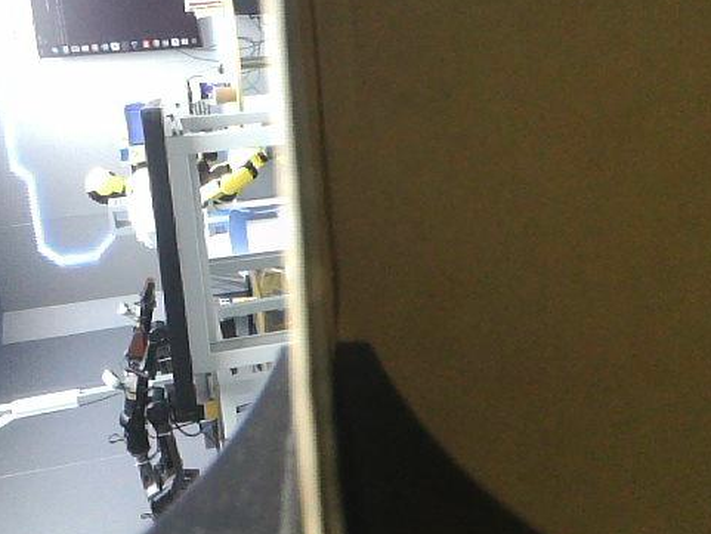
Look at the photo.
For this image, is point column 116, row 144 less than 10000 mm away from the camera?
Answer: yes
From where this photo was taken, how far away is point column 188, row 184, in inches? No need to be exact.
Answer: about 82 in
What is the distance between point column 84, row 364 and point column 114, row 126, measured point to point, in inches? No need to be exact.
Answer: about 66 in
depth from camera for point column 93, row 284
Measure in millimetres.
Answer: about 5405 mm
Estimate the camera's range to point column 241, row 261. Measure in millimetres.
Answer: about 3654 mm
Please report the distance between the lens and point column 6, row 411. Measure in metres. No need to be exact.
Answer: about 2.74 m
